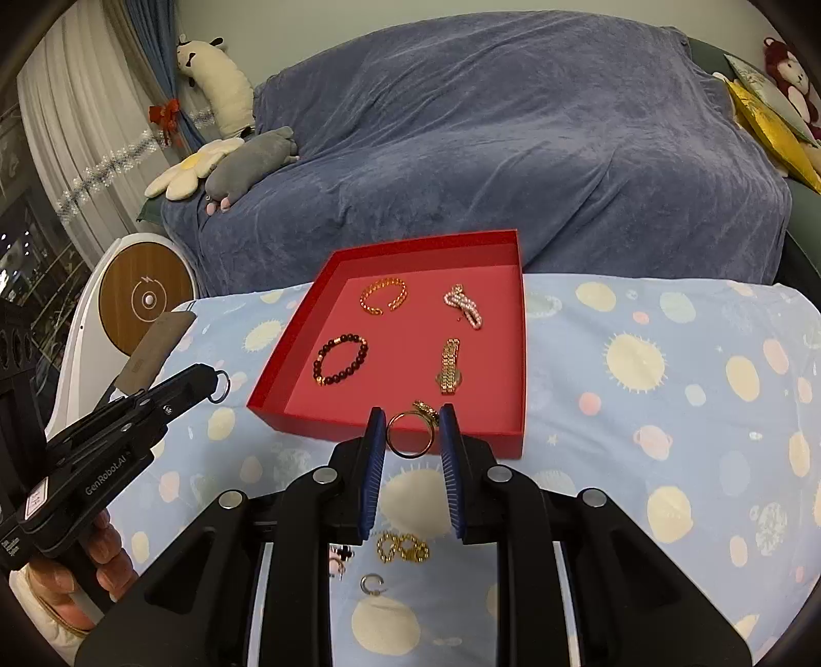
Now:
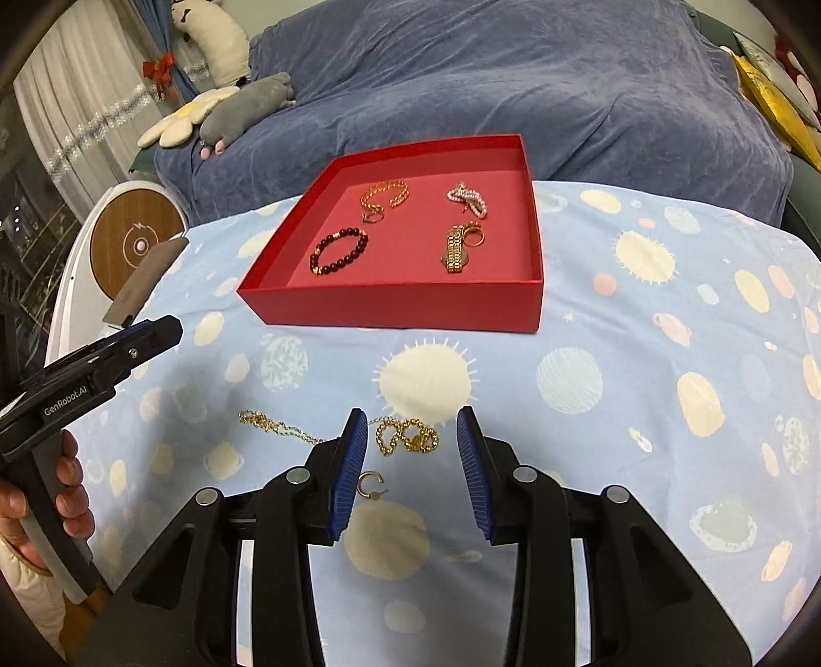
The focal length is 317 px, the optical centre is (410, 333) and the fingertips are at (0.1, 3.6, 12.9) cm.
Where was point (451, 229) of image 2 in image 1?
[447, 343]
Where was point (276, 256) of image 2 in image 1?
[281, 365]
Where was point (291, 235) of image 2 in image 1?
[295, 340]
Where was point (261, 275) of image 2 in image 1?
[268, 388]
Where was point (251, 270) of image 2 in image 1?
[258, 383]
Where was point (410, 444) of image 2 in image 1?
[405, 554]
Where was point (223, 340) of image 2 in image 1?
[236, 439]
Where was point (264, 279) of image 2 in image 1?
[270, 392]
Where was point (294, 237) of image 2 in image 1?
[298, 341]
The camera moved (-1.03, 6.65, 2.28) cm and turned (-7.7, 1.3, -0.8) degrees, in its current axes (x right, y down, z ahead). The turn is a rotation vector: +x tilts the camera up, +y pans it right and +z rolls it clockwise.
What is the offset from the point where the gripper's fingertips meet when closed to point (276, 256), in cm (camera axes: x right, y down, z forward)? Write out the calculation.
Same point in image 1: (281, 365)
Lens distortion: too large to triangulate
Depth ≈ 28.8 cm
Right of the camera ≈ -13.3 cm
Down from the camera ≈ -7.6 cm
Offset = (right, down, depth) - fingertips = (-13.3, -7.6, 28.8) - (0.1, 3.6, 12.9) = (-13.4, -11.2, 15.9) cm
Would the fingertips close on that exact spot? no
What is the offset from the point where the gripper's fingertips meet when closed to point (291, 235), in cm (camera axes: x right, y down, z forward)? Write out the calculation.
Same point in image 1: (295, 340)
Lens distortion: too large to triangulate
Depth ≈ 30.6 cm
Right of the camera ≈ -12.6 cm
Down from the camera ≈ -10.4 cm
Offset = (right, down, depth) - fingertips = (-12.6, -10.4, 30.6) - (0.1, 3.6, 12.9) = (-12.7, -14.0, 17.7) cm
Would the fingertips close on that exact spot? no
